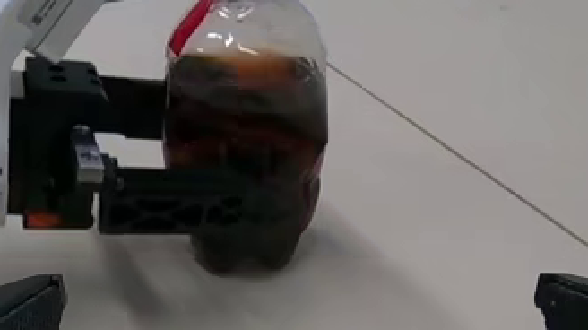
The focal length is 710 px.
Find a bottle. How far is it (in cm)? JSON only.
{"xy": [244, 54], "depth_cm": 26.7}
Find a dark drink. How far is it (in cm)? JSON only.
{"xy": [248, 117], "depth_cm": 27.2}
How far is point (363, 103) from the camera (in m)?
0.455
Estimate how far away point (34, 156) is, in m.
0.256
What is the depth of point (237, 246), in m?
0.308
